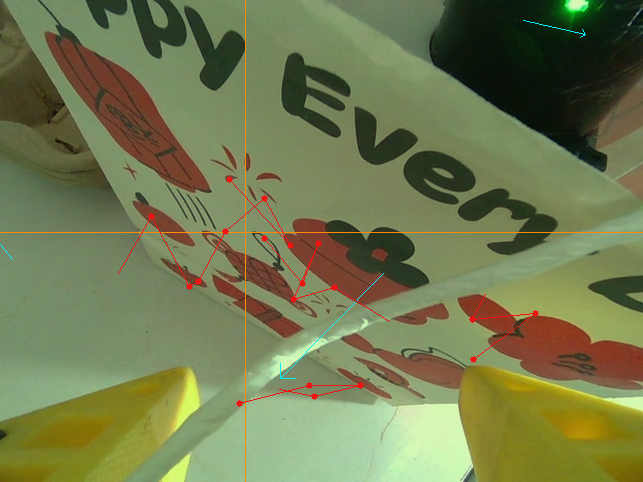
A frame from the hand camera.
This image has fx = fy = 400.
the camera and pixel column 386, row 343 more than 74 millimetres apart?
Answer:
yes
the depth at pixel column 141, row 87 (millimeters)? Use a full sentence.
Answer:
From the lens, pixel column 141, row 87 is about 112 millimetres away.
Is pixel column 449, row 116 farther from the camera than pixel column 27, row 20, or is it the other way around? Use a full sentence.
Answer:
Depth comparison of pixel column 449, row 116 and pixel column 27, row 20: the farther is pixel column 27, row 20.
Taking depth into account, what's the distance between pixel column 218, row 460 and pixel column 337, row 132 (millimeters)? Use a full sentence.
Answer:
The Euclidean distance from pixel column 218, row 460 to pixel column 337, row 132 measures 252 millimetres.
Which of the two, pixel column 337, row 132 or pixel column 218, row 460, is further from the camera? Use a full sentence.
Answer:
Of pixel column 337, row 132 and pixel column 218, row 460, the more distant from the viewpoint is pixel column 218, row 460.
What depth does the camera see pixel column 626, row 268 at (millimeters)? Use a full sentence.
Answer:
The z-distance from the camera to pixel column 626, row 268 is 78 millimetres.
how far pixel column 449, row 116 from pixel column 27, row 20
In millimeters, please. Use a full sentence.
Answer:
From pixel column 449, row 116 to pixel column 27, row 20 it is 125 millimetres.
